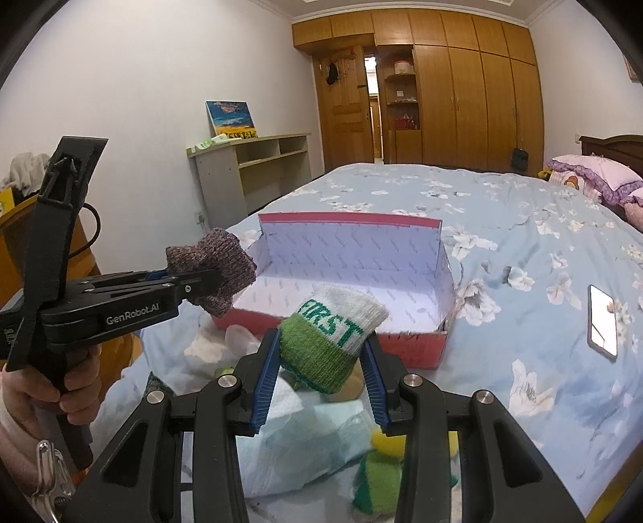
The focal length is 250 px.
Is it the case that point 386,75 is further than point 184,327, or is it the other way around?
point 386,75

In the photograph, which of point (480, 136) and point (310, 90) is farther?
point (310, 90)

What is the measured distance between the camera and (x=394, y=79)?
2.42 m

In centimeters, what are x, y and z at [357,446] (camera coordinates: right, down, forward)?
(2.6, 13.0, 14.9)

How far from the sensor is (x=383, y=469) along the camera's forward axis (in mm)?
118

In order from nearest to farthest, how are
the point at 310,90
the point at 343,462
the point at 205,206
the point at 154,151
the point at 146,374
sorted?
the point at 343,462 < the point at 146,374 < the point at 154,151 < the point at 205,206 < the point at 310,90

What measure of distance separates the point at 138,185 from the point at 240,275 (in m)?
1.42

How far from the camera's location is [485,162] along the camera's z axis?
7.244 ft

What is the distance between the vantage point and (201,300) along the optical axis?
185 millimetres

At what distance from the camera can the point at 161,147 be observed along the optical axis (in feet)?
3.77

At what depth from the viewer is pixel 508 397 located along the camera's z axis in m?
0.15

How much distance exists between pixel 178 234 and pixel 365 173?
1.22 metres

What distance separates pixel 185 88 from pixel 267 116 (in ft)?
3.40

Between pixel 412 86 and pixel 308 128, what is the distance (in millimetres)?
1516

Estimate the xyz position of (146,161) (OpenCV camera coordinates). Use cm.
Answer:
(-103.7, -64.7, 108.7)

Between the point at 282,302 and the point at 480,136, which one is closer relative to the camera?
the point at 282,302

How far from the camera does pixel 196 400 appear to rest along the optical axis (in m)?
0.07

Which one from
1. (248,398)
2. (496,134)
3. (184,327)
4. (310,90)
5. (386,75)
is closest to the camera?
(248,398)

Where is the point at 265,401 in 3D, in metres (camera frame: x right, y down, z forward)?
(-0.021, 0.047, 0.079)

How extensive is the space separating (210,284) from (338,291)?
4.51 inches

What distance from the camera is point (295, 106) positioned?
250.2 centimetres

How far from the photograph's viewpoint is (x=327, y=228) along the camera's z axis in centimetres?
35.2

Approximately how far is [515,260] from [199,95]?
1.98m
